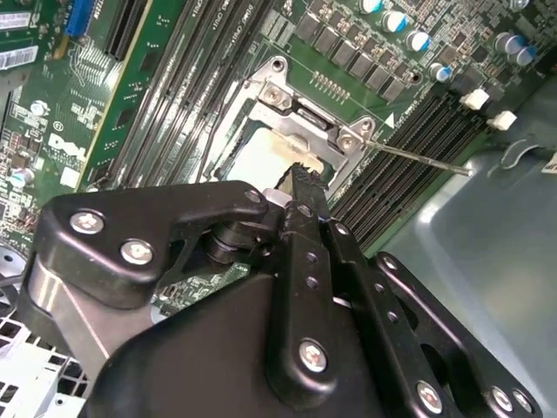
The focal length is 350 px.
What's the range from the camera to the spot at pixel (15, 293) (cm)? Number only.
23.1

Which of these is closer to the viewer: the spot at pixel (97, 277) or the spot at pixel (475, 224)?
spot at pixel (97, 277)

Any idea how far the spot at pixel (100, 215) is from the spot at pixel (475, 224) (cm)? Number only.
17.5

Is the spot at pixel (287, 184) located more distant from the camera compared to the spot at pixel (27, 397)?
no

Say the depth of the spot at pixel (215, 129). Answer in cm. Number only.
18.2

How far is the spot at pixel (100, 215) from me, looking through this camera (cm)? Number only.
7.3

